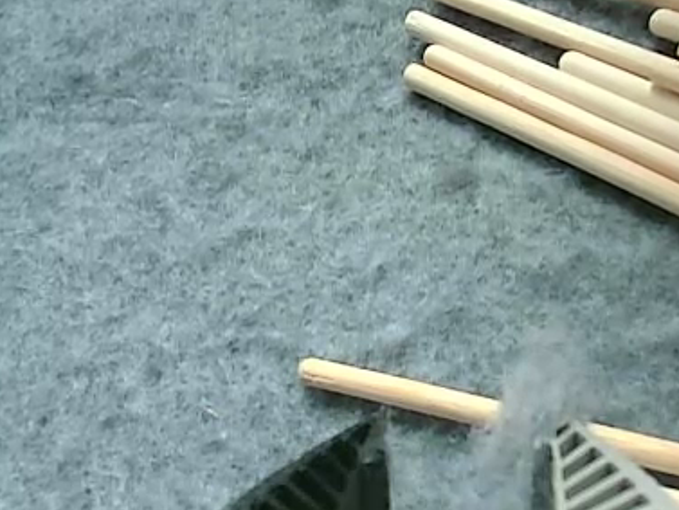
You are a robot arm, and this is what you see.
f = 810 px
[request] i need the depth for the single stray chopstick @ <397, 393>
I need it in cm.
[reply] I'd estimate 16.0 cm.
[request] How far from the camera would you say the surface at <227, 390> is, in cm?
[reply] It's roughly 17.5 cm from the lens.
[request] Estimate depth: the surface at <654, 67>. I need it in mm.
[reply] Somewhere near 165 mm.
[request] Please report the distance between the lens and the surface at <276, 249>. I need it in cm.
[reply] About 18.4 cm from the camera.
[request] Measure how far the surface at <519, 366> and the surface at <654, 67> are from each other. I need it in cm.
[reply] Best guess: 6.7 cm.
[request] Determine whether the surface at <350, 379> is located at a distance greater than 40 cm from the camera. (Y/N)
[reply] N
